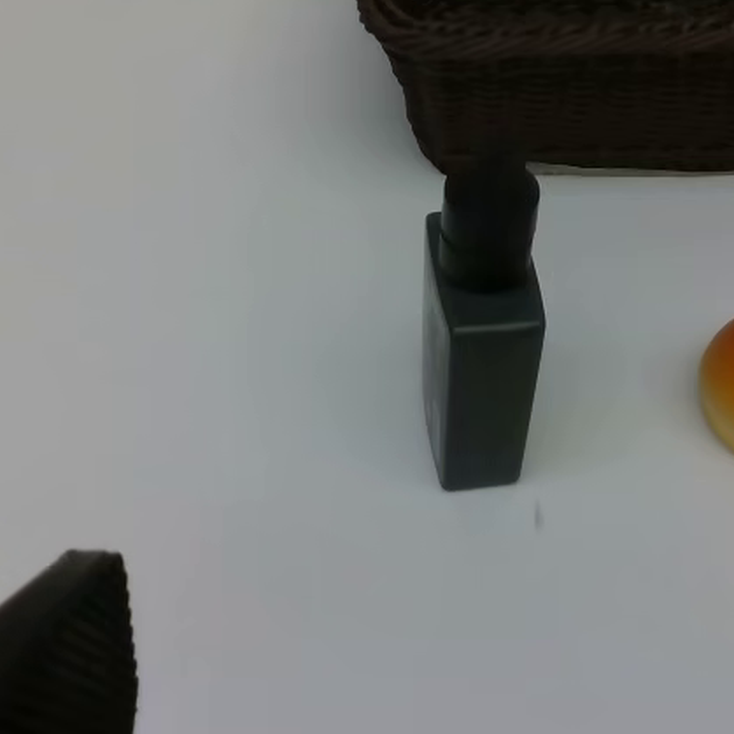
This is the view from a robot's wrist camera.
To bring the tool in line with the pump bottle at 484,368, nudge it right.
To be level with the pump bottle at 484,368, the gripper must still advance 22 centimetres.
